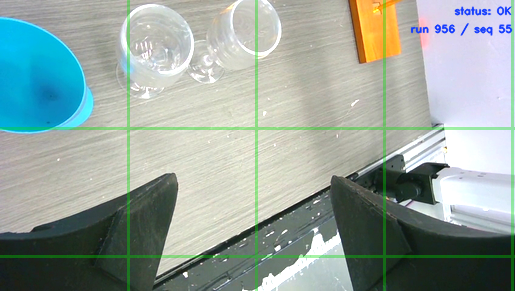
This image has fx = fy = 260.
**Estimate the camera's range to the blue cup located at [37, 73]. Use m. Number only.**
0.263

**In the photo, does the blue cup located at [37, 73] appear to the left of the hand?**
yes

